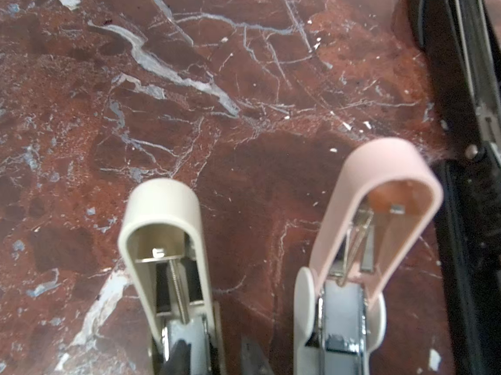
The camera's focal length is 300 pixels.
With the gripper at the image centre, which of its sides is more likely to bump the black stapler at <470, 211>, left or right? right
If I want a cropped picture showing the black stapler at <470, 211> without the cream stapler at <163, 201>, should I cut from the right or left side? left
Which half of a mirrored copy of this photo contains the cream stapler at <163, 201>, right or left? right
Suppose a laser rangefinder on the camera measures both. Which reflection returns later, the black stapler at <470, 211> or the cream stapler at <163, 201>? the black stapler
